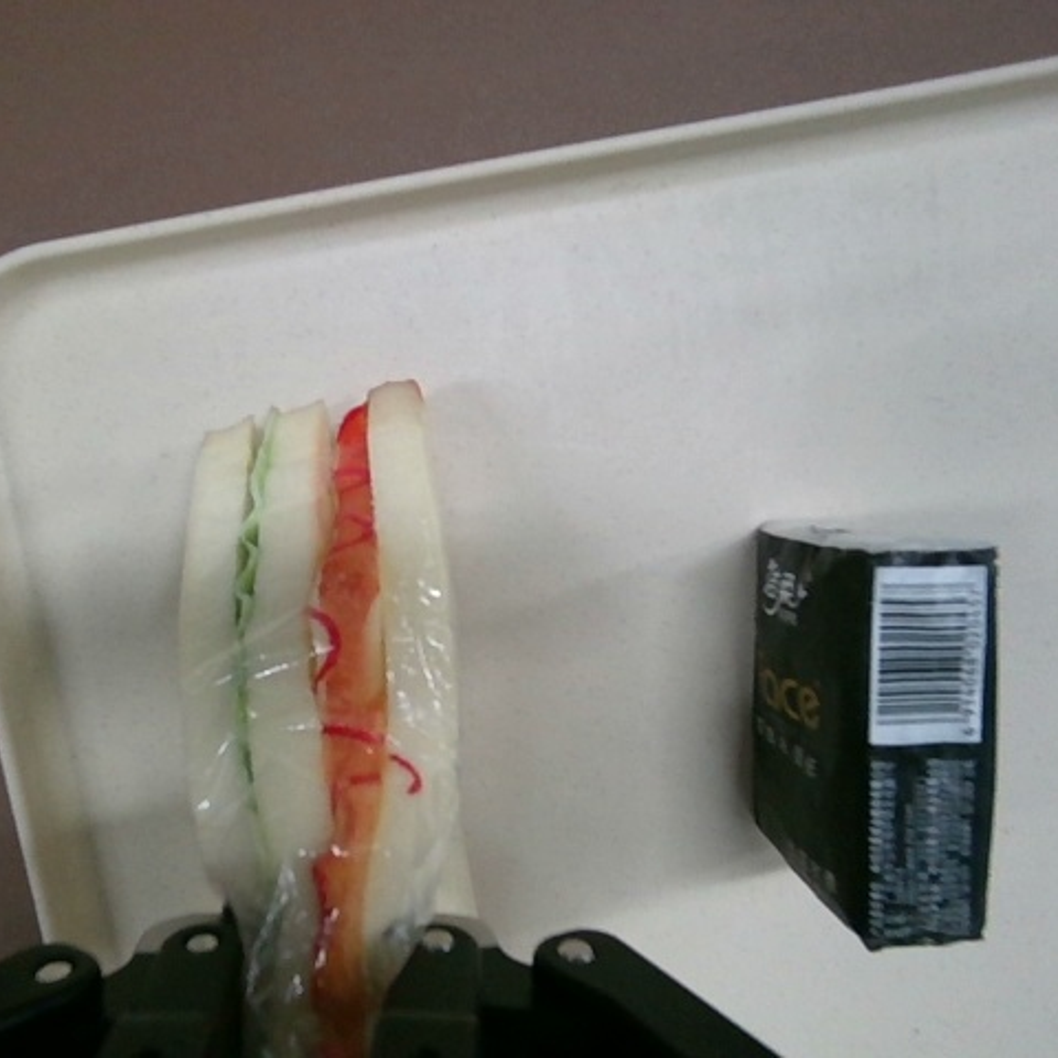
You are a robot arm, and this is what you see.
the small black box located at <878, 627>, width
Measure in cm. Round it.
5

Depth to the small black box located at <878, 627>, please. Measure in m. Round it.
0.15

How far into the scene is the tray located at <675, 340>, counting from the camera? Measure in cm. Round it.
20

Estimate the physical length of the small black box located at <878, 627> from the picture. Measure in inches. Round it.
3

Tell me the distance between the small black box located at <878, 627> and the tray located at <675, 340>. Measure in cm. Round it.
8

